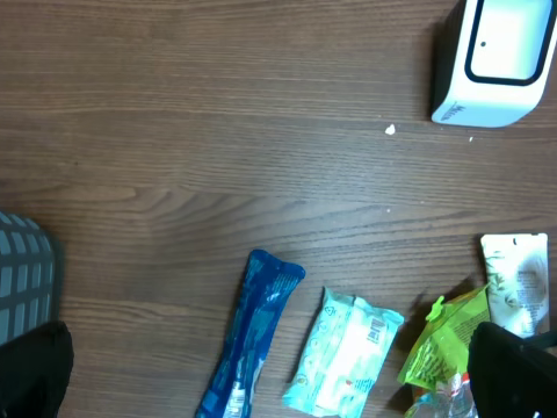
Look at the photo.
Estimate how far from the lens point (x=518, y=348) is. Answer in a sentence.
The picture puts point (x=518, y=348) at a depth of 7.6 centimetres.
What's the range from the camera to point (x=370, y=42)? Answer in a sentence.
The picture puts point (x=370, y=42) at a depth of 43.0 centimetres.
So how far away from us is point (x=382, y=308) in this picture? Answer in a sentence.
The depth at point (x=382, y=308) is 40.9 centimetres.
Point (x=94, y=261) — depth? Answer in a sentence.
By my estimate, point (x=94, y=261) is 40.7 centimetres from the camera.
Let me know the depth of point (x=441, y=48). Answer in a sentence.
The estimated depth of point (x=441, y=48) from the camera is 41.4 centimetres.
